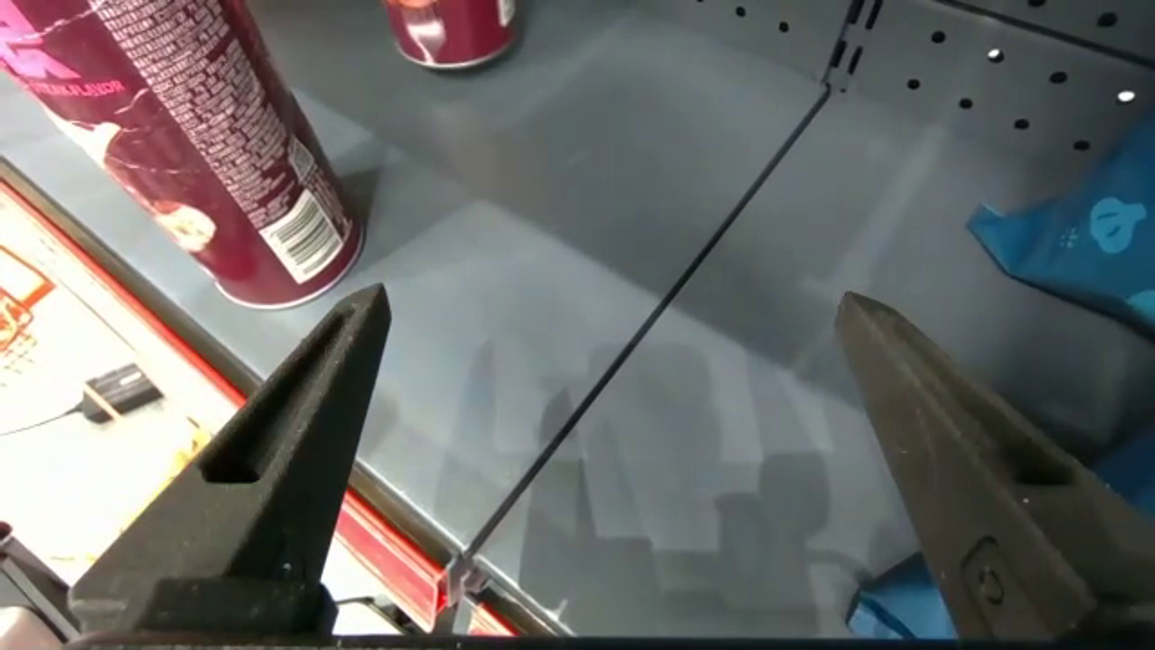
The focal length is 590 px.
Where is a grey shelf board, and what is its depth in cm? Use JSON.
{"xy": [708, 517], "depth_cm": 20.9}
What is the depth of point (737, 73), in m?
0.329
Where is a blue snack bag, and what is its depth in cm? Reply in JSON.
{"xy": [1072, 244], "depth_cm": 21.8}
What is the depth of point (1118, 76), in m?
0.234
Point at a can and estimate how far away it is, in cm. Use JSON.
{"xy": [150, 78], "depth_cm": 16.2}
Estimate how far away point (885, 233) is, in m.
0.272
